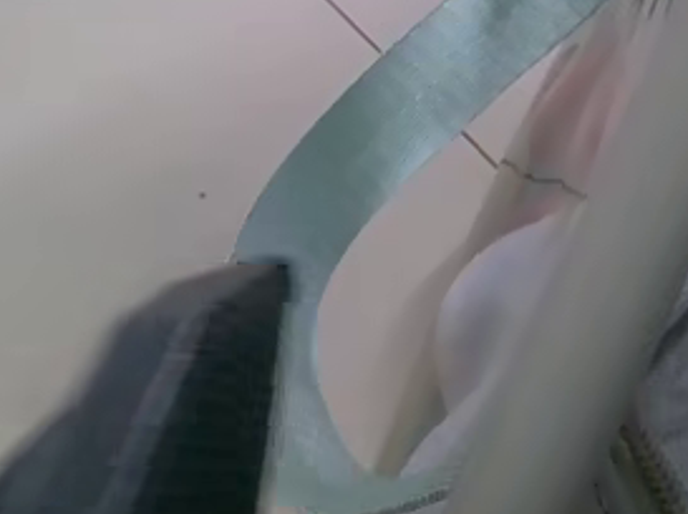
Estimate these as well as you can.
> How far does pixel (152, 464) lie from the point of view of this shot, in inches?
I'd estimate 2.6 inches.
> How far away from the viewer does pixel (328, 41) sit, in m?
Depth: 0.307 meters.
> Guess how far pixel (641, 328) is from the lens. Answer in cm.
Pixel (641, 328) sits about 8.9 centimeters away.
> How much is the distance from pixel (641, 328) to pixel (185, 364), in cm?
Around 4.1 centimeters, point to point.
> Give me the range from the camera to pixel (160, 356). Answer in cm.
Close to 7.7 centimeters.
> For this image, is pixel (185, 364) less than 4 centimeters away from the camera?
No
